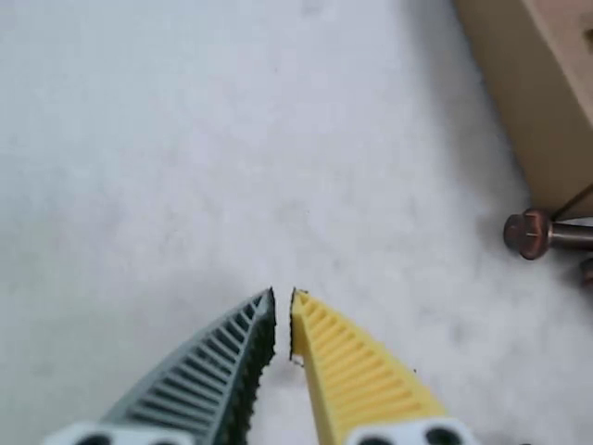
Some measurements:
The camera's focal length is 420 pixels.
| depth reading for the spot at pixel x=429, y=89 (centimeters) | 21 |
| more remote of the spot at pixel x=156, y=191 and the spot at pixel x=198, y=57 | spot at pixel x=198, y=57 |
| depth at the spot at pixel x=574, y=376 (centimeters) | 15 |
| the spot at pixel x=533, y=140 z distance from camera (centimeters) | 17 |
| the spot at pixel x=495, y=336 camera range (centimeters) | 16 |
| depth to the spot at pixel x=482, y=273 (centimeters) | 17 |
| true distance the spot at pixel x=574, y=376 to the spot at pixel x=429, y=89 (centimeters) | 14 |
| 3D distance between the spot at pixel x=198, y=57 and the spot at pixel x=482, y=273 (centimeters) | 17 |
